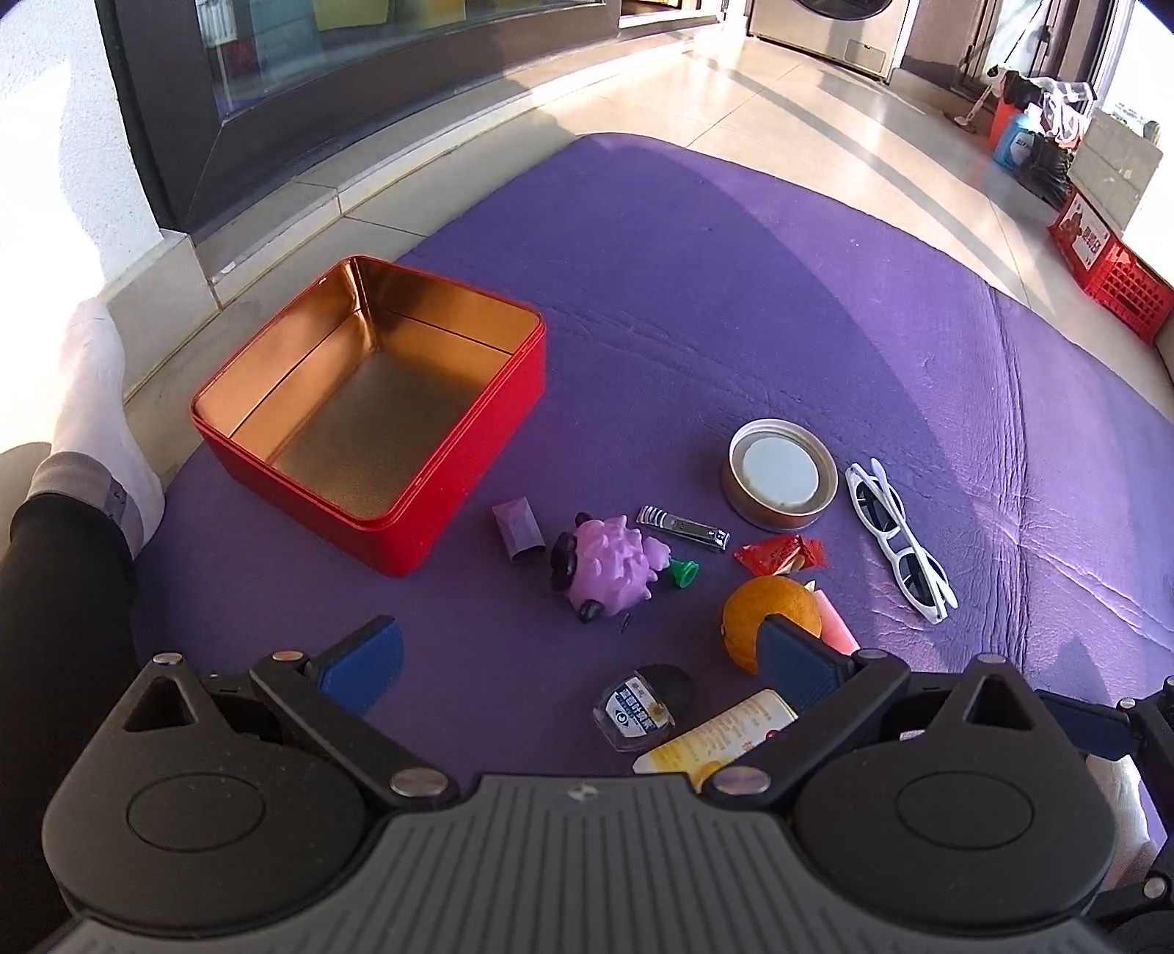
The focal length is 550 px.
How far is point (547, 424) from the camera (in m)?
0.375
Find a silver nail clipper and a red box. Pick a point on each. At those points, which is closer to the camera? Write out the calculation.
Silver nail clipper: at (658, 518), depth ≈ 33.4 cm
Red box: at (365, 412), depth ≈ 37.5 cm
Depths: 33.4 < 37.5
Closer: silver nail clipper
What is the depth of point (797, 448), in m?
0.351
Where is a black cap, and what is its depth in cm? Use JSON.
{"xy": [670, 684], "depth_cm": 27.0}
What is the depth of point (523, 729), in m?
0.266
